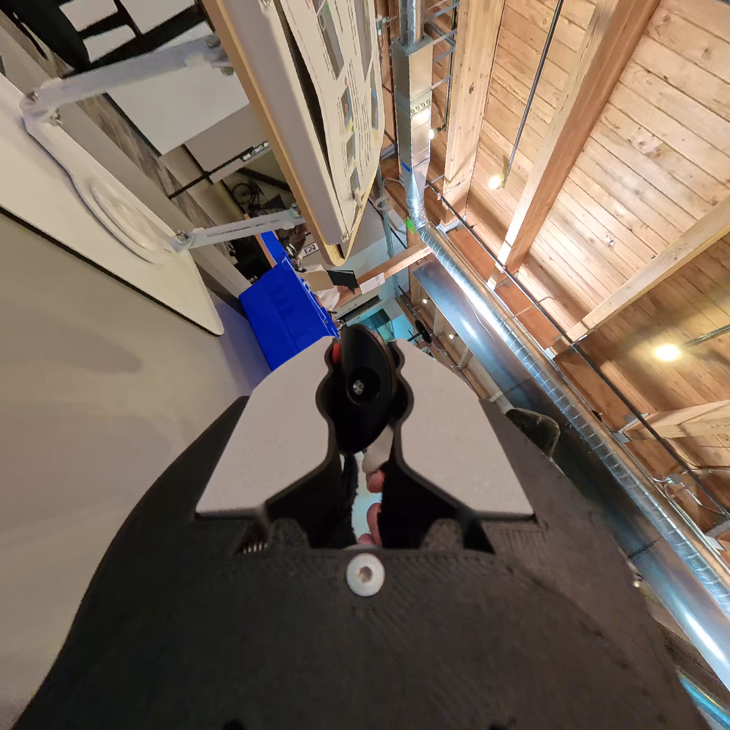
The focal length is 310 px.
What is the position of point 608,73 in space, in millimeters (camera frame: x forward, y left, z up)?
(2054, -1636, 1952)

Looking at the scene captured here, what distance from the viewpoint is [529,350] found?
3800mm

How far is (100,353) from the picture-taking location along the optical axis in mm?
170

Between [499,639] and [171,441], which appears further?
[171,441]

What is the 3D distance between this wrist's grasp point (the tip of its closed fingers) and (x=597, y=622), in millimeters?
114

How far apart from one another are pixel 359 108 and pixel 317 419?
0.39 metres

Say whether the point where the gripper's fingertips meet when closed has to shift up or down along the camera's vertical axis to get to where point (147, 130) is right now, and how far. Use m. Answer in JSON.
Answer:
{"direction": "up", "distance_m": 2.709}

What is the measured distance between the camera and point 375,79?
1.230 feet

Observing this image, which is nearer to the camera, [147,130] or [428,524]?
[428,524]

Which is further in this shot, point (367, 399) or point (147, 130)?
point (147, 130)

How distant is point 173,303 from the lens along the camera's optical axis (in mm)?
271

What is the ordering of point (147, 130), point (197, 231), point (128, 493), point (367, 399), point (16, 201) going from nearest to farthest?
point (367, 399), point (128, 493), point (16, 201), point (197, 231), point (147, 130)

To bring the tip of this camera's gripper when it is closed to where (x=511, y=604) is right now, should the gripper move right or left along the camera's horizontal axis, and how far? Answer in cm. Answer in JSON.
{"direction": "right", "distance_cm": 2.1}

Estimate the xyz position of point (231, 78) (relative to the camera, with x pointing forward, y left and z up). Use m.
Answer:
(3.499, 1.522, 3.273)

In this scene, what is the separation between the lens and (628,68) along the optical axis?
206.8 cm

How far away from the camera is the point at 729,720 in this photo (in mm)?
3781

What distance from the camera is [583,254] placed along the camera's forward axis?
10.481 ft

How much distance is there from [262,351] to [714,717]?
24.154ft

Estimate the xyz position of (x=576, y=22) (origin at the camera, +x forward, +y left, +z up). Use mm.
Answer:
(2184, -1509, 2442)

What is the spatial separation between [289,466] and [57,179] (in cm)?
29.1

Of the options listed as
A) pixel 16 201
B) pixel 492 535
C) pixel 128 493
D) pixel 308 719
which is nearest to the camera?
pixel 308 719

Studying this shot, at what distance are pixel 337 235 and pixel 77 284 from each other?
0.23 metres

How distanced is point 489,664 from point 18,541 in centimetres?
13.8

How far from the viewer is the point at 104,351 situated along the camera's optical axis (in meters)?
0.17

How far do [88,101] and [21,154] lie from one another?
13.184ft

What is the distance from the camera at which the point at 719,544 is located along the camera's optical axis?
312.6 cm

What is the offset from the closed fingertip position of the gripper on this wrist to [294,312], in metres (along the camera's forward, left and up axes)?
(0.321, 0.108, 0.069)
